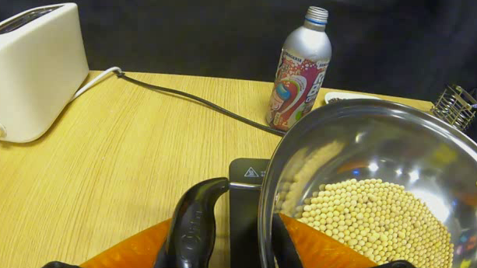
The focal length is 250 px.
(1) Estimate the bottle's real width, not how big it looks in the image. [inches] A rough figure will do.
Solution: ~2 in
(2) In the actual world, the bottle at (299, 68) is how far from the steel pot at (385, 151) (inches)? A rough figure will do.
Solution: ~6 in
